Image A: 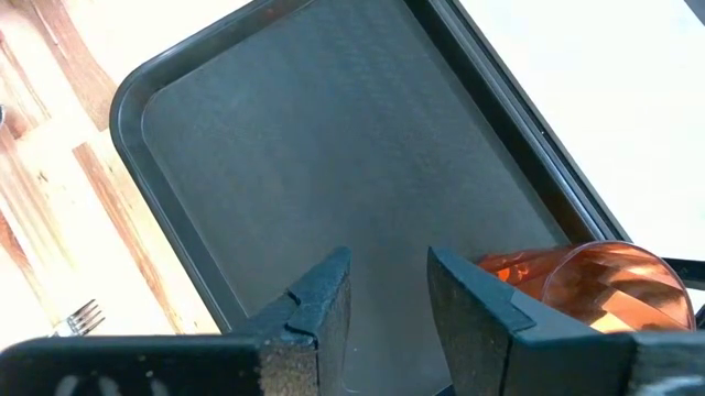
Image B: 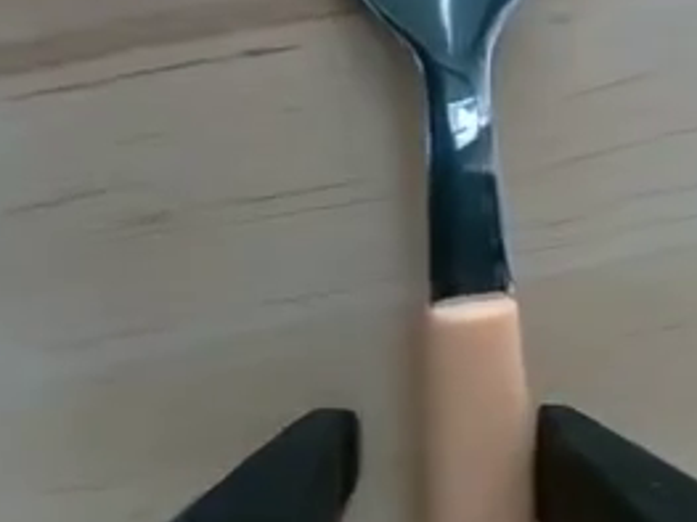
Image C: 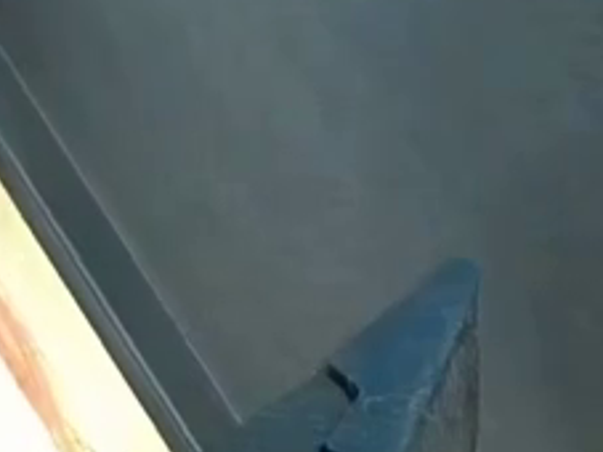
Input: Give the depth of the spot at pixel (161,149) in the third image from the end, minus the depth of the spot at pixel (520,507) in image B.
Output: 0.278 m
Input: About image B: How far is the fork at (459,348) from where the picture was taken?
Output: 0.087 m
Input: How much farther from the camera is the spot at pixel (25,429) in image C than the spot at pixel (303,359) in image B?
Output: 0.320 m
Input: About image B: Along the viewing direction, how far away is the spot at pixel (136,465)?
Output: 0.088 m
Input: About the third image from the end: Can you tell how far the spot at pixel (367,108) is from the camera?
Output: 0.382 m
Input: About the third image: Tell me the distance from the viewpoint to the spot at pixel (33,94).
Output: 0.404 m
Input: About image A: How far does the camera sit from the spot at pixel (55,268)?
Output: 0.358 m
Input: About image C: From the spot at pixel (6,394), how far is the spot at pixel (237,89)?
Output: 0.161 m
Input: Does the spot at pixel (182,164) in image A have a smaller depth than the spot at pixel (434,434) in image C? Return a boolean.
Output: False
